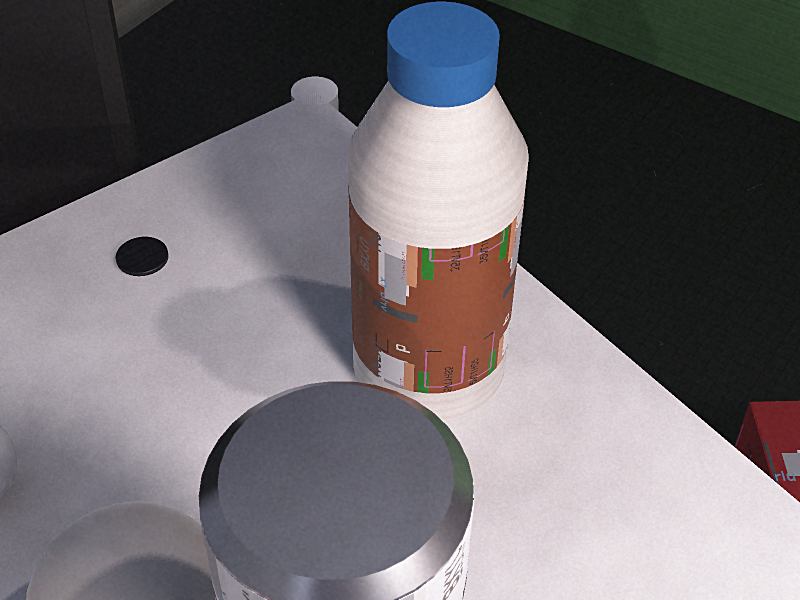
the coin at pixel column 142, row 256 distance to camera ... 46.4 cm
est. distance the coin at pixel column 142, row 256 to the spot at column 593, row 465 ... 18.3 cm
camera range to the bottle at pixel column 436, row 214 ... 34.7 cm
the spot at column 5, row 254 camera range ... 46.7 cm
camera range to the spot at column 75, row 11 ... 48.1 cm
